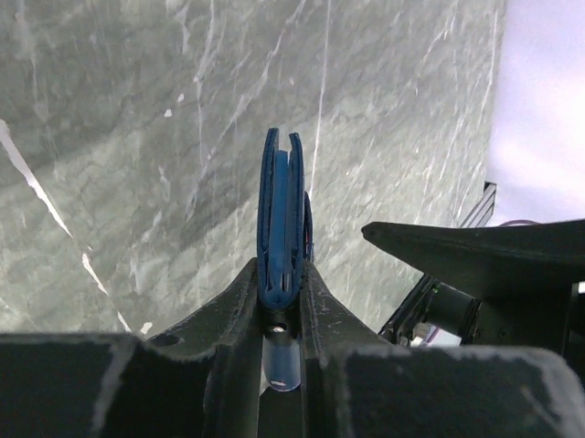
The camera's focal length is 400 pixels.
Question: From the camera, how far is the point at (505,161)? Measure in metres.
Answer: 0.699

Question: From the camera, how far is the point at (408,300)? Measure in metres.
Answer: 0.547

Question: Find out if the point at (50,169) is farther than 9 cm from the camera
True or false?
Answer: True.

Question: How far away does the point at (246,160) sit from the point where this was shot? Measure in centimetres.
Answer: 25.1

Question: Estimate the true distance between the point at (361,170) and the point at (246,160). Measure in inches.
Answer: 5.6

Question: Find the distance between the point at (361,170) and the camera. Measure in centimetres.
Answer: 35.9

